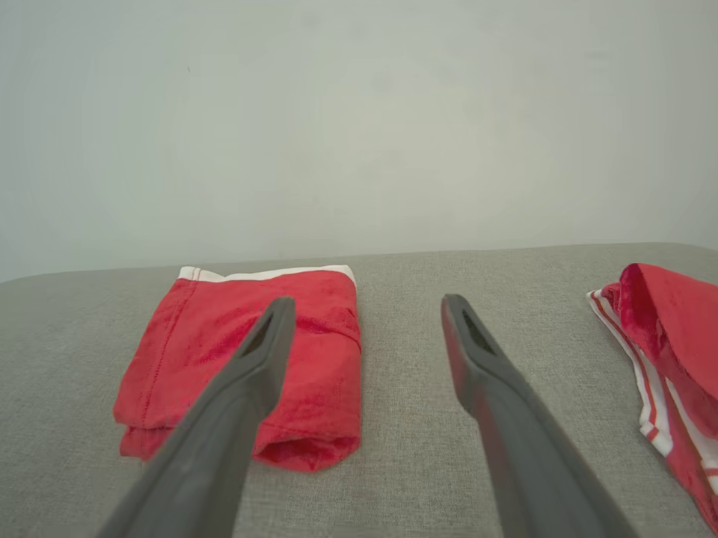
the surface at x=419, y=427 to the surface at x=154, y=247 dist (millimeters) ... 673
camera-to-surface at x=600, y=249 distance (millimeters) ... 414
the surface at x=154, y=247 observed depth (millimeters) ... 720
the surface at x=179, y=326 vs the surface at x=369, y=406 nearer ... surface at x=369, y=406
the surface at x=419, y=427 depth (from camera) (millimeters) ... 219
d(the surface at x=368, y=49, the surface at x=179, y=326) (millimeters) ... 447
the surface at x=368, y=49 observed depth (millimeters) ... 520
